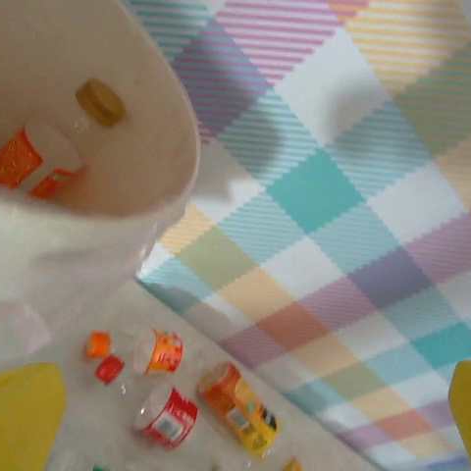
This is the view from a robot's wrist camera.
<question>Advance the TCP 20 inches along its approach direction: would it remain short of the orange-labelled bottle at (x=25, y=162)?
(A) No
(B) Yes</question>
<answer>(A) No</answer>
<question>Can you see if the orange-labelled bottle at (x=25, y=162) is left of the fingertips?
(A) Yes
(B) No</question>
<answer>(A) Yes</answer>
